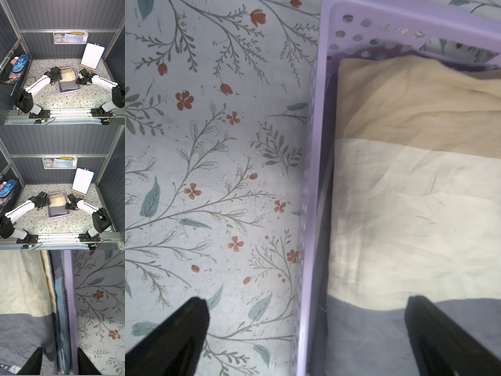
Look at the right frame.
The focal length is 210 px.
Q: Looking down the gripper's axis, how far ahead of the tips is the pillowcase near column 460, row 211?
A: ~5.8 cm
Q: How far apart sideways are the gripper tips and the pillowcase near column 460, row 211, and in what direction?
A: right 10.6 cm
